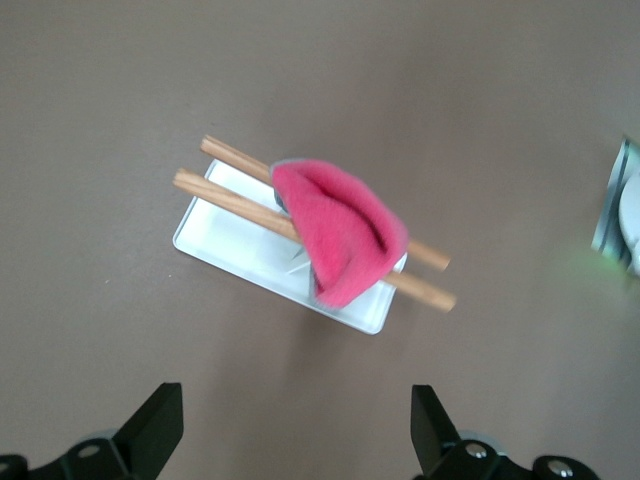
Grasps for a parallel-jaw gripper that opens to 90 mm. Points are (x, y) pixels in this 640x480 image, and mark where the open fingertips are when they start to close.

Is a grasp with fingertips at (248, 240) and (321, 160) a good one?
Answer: Yes

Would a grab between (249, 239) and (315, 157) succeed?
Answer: Yes

